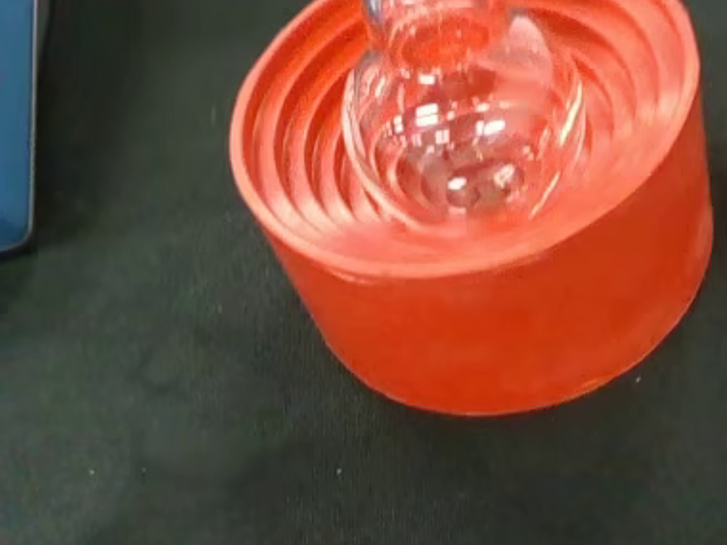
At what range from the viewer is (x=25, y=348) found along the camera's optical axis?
11.32 inches

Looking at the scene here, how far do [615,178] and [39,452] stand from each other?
5.63 inches

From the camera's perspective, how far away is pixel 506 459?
231 mm

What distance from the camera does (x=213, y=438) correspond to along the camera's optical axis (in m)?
0.255

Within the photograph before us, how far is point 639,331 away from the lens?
22.9 centimetres

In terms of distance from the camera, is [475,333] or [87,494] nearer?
[475,333]

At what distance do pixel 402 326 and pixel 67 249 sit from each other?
12.2cm

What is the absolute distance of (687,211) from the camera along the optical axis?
22.3 cm

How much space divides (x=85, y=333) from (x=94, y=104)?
8.3cm

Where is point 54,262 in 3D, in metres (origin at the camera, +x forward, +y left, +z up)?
(0.303, 0.079, 0.002)

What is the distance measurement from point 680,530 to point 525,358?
0.042 m

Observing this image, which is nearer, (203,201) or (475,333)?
(475,333)

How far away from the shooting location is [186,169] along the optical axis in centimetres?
31.1

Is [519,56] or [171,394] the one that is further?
[171,394]

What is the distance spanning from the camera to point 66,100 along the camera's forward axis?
34.4 cm

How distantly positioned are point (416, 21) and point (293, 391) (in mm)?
87

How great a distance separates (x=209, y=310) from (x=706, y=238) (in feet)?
0.379

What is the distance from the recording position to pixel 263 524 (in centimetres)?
23.8

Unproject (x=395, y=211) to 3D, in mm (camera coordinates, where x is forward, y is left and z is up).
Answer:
(239, -6, 13)

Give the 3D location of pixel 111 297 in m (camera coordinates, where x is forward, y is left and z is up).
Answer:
(0.290, 0.062, -0.006)

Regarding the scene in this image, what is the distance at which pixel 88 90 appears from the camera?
0.343 meters

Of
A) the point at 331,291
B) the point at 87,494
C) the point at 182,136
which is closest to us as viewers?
the point at 331,291

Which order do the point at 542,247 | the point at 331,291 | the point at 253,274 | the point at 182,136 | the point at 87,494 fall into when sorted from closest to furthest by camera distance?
the point at 542,247 → the point at 331,291 → the point at 87,494 → the point at 253,274 → the point at 182,136
